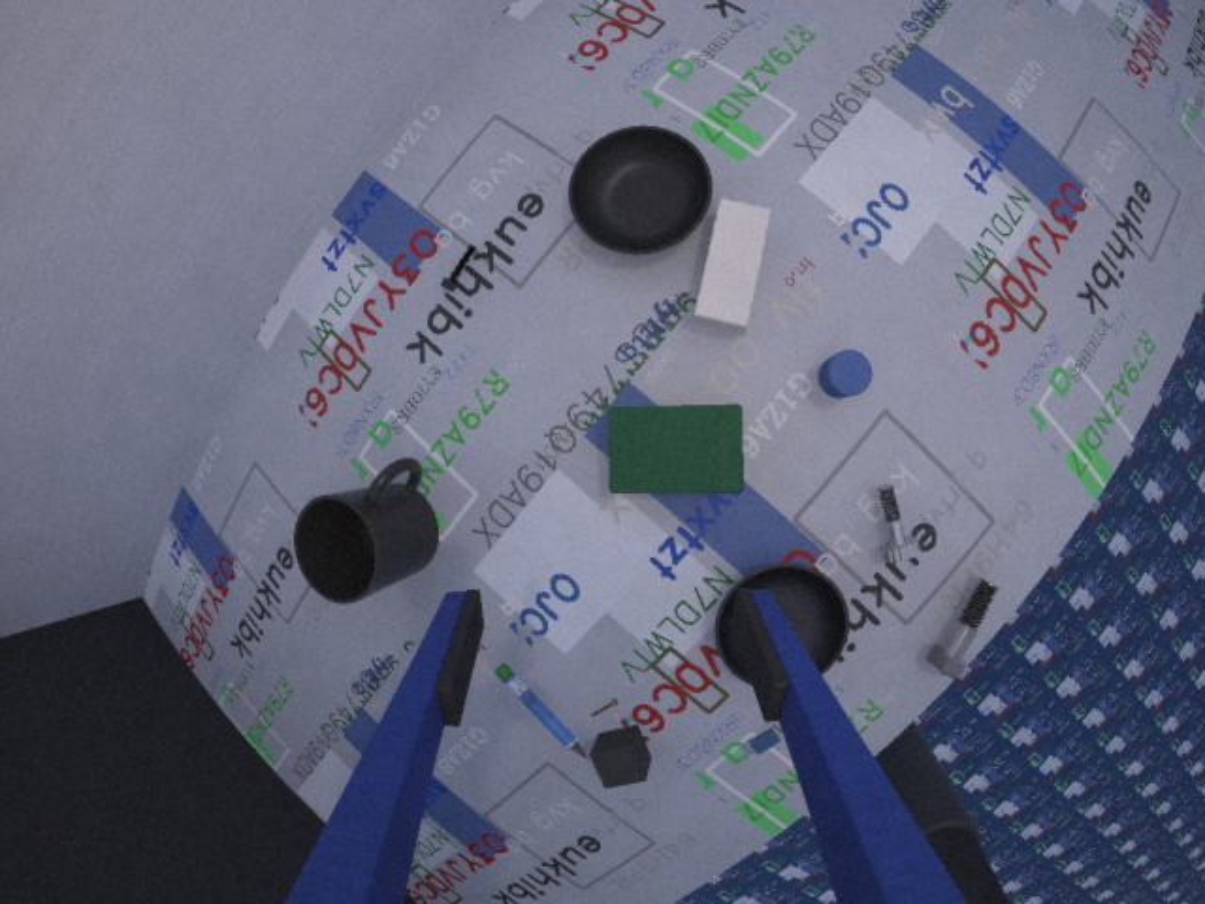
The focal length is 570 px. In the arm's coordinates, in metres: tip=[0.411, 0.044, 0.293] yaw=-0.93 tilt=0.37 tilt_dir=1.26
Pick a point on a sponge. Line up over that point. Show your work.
Sponge: pixel (676, 449)
Going straight down, the gripper lands at: (689, 471)
Offset right in the image ≈ -0.008 m
Offset up in the image ≈ 0.015 m
Image right, in the arm's axes = (cos(yaw), sin(yaw)) = (cos(-0.93), sin(-0.93)) = (0.598, -0.802)
Image up, in the arm's axes = (-sin(yaw), cos(yaw)) = (0.802, 0.598)
Move = offset right × image right + offset up × image up = -0.008 × (0.598, -0.802) + 0.015 × (0.802, 0.598) = (0.007, 0.015) m
Target = tip + move = (0.411, 0.044) + (0.007, 0.015) = (0.418, 0.059) m
Distance to move = √(0.007² + 0.015²) = 0.017 m
Already lined up (within 0.02 m)? 0.017 < 0.02, so yes
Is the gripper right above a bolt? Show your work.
Bolt: pixel (895, 530)
Going straight down, the gripper lands at: (689, 471)
Offset right in the image ≈ 0.145 m
Offset up in the image ≈ -0.041 m
Image right, in the arm's axes = (cos(yaw), sin(yaw)) = (cos(-0.93), sin(-0.93)) = (0.598, -0.802)
Image up, in the arm's axes = (-sin(yaw), cos(yaw)) = (0.802, 0.598)
Move = offset right × image right + offset up × image up = 0.145 × (0.598, -0.802) + (-0.041) × (0.802, 0.598) = (0.054, -0.141) m
Target = tip + move = (0.411, 0.044) + (0.054, -0.141) = (0.465, -0.097) m
Distance to move = √(0.054² + (-0.141)²) = 0.151 m
Lined up (within 0.02 m)? 0.151 ≥ 0.02, so no
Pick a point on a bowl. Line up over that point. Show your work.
Bowl: pixel (803, 609)
Going straight down, the gripper lands at: (689, 471)
Offset right in the image ≈ 0.085 m
Offset up in the image ≈ -0.102 m
Image right, in the arm's axes = (cos(yaw), sin(yaw)) = (cos(-0.93), sin(-0.93)) = (0.598, -0.802)
Image up, in the arm's axes = (-sin(yaw), cos(yaw)) = (0.802, 0.598)
Move = offset right × image right + offset up × image up = 0.085 × (0.598, -0.802) + (-0.102) × (0.802, 0.598) = (-0.031, -0.129) m
Target = tip + move = (0.411, 0.044) + (-0.031, -0.129) = (0.380, -0.085) m
Distance to move = √((-0.031)² + (-0.129)²) = 0.133 m
Already lined up (within 0.02 m)? 0.133 ≥ 0.02, so no
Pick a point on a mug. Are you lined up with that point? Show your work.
Mug: pixel (347, 541)
Going straight down, the gripper lands at: (689, 471)
Offset right in the image ≈ -0.274 m
Offset up in the image ≈ -0.064 m
Image right, in the arm's axes = (cos(yaw), sin(yaw)) = (cos(-0.93), sin(-0.93)) = (0.598, -0.802)
Image up, in the arm's axes = (-sin(yaw), cos(yaw)) = (0.802, 0.598)
Move = offset right × image right + offset up × image up = -0.274 × (0.598, -0.802) + (-0.064) × (0.802, 0.598) = (-0.215, 0.181) m
Target = tip + move = (0.411, 0.044) + (-0.215, 0.181) = (0.196, 0.225) m
Distance to move = √((-0.215)² + 0.181²) = 0.281 m
Lined up (within 0.02 m)? 0.281 ≥ 0.02, so no
